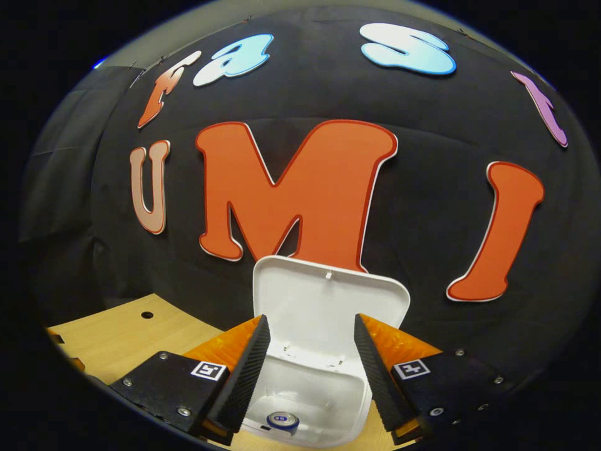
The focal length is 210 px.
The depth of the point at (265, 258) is 21 cm.
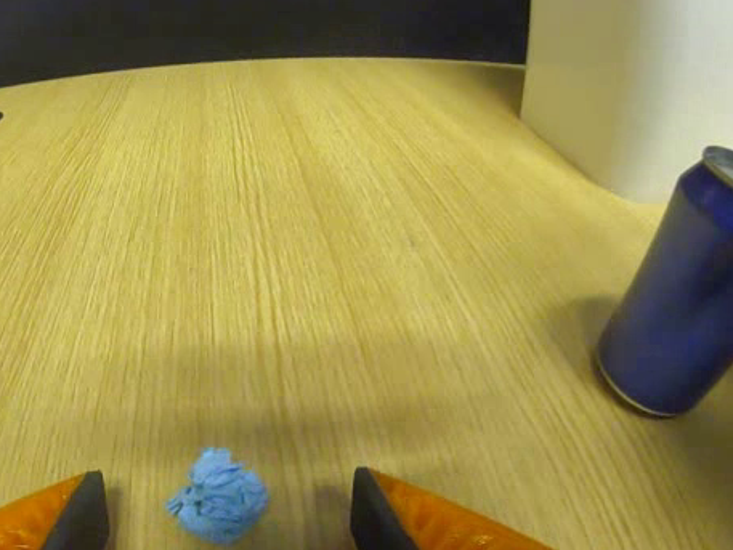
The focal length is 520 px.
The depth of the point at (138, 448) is 16 cm.
